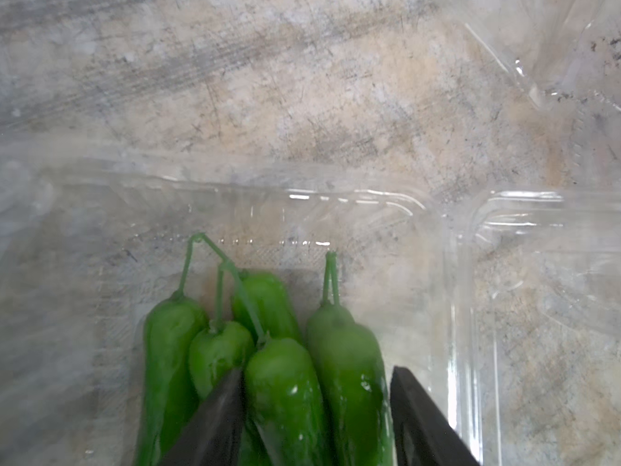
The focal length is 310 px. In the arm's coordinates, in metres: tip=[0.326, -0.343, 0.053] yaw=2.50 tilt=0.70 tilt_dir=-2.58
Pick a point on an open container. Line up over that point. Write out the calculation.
Open container: at (359, 201)
Where the gripper would land: (320, 387)
Error right in the picture ≈ 0.031 m
Error up in the picture ≈ 0.063 m
Picture right, in the arm's axes = (cos(yaw), sin(yaw)) = (cos(2.50), sin(2.50)) = (-0.801, 0.598)
Picture up, in the arm's axes = (-sin(yaw), cos(yaw)) = (-0.598, -0.801)
Move = error right × picture right + error up × picture up = 0.031 × (-0.801, 0.598) + 0.063 × (-0.598, -0.801) = (-0.063, -0.032) m
New position = tip + move = (0.326, -0.343) + (-0.063, -0.032) = (0.263, -0.375) m
Distance to move = √((-0.063)² + (-0.032)²) = 0.071 m
Lined up already (within 0.02 m)? 0.071 ≥ 0.02, so no
